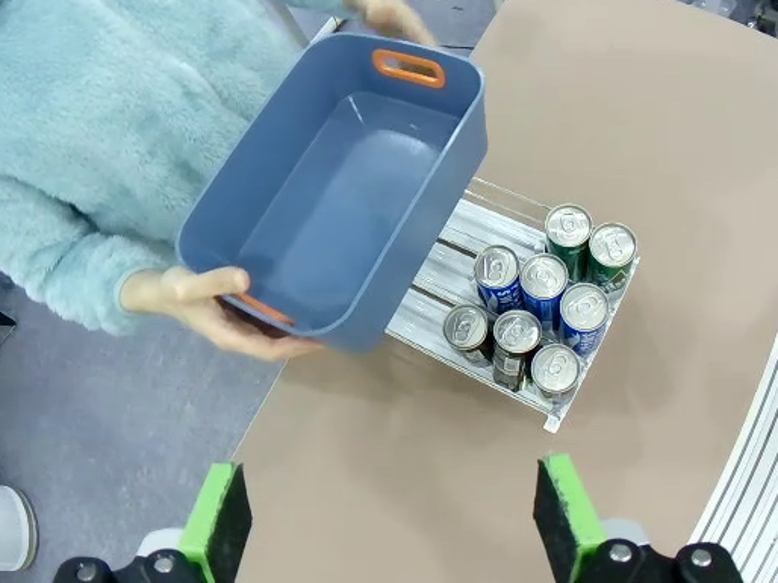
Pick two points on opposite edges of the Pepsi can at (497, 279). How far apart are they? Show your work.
Real size ≈ 4.6 cm
Edge pixels: (476, 282), (518, 277)
Apparent size = √((518 − 476)² + (282 − 277)²) = 42 px
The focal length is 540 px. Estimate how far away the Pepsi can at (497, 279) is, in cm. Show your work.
Distance from the camera = focal length × real size / apparent size = 540 × 4.6 / 42 = 59.1 cm
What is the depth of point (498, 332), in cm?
57.4
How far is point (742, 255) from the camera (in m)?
0.633
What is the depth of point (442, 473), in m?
0.669
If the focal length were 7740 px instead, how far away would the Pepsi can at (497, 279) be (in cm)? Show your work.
Distance from the camera = focal length × real size / apparent size = 7740 × 4.6 / 42 = 847.7 cm
